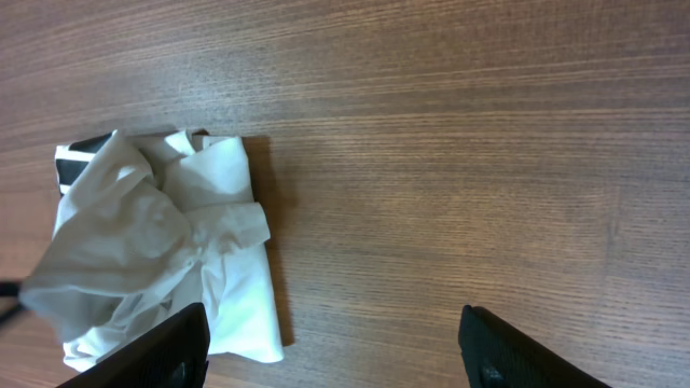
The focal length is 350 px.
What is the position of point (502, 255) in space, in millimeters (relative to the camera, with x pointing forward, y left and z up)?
(229, -106, -41)

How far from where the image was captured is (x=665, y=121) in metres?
0.189

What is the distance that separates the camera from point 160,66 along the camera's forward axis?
27.5cm

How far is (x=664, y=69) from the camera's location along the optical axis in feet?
0.605

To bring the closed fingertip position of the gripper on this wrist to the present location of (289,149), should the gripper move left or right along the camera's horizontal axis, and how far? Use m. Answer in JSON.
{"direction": "left", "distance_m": 0.038}

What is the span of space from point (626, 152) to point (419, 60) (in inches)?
5.12

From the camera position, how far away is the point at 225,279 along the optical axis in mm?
267

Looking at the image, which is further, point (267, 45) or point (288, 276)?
point (288, 276)

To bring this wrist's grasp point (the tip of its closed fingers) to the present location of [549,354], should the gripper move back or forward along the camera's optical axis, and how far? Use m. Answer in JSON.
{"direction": "back", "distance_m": 0.029}

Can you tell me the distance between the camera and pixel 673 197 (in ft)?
0.640

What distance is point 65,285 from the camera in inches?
7.67

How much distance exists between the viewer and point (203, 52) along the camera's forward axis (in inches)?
10.28

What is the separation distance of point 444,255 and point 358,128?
105 millimetres

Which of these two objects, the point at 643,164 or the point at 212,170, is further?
the point at 212,170

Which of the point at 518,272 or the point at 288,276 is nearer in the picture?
the point at 518,272

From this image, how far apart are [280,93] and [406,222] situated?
128 mm

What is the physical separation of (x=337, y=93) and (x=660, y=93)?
0.182 meters

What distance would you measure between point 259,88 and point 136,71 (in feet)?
0.372

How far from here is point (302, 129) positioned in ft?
0.823

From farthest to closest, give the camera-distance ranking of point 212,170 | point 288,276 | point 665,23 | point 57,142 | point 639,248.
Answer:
point 57,142 → point 288,276 → point 212,170 → point 639,248 → point 665,23

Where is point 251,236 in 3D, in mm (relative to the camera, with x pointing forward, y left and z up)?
(254, 65, -32)

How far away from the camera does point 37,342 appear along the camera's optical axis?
40.0cm

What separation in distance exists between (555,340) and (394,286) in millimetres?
111

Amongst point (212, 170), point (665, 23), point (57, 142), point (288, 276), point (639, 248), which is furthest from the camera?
point (57, 142)

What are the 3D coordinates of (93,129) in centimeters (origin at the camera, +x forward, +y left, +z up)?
(30.9, 22.1, 5.6)

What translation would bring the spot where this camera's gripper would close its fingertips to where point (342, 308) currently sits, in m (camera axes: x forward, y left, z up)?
(0.177, -0.001, -0.055)

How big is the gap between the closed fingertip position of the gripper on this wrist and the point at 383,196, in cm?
15.5
